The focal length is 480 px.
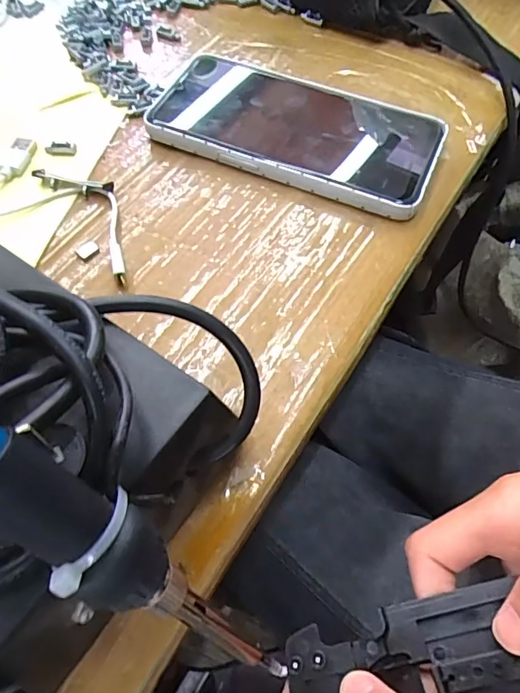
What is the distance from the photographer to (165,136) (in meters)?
0.279

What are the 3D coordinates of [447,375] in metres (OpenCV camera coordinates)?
(0.154, 0.024, 0.392)

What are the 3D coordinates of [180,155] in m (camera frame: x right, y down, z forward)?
(-0.047, -0.113, 0.284)

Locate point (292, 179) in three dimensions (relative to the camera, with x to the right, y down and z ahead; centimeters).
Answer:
(1.8, -9.3, 26.6)

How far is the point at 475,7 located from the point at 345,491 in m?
0.383

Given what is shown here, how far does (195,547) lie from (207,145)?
0.211m

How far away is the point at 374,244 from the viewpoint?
251 millimetres

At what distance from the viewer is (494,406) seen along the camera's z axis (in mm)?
383

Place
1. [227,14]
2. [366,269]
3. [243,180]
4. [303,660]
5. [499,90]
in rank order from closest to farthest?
[303,660] < [366,269] < [243,180] < [499,90] < [227,14]

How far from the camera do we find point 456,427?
1.250ft

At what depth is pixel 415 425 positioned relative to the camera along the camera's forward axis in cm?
38.2

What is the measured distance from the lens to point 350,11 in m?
0.330

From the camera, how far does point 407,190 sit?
0.838ft

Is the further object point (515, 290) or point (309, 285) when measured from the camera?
point (515, 290)

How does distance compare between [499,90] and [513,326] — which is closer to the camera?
[499,90]

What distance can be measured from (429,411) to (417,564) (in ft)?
0.717

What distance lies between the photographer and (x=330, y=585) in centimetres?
32.4

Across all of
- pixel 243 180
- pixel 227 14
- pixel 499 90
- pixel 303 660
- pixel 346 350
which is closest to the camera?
pixel 303 660

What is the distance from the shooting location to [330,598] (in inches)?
12.73

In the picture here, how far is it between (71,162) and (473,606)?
0.293 meters

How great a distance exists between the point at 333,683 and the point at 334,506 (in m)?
0.179
